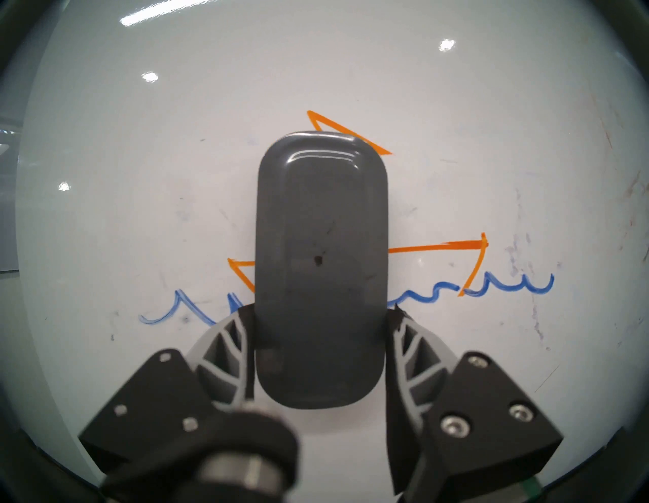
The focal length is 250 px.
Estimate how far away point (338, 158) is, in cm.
11.3
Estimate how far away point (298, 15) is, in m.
0.125
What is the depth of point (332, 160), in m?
0.112
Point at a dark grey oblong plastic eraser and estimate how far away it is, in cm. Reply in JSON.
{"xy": [321, 250], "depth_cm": 10.8}
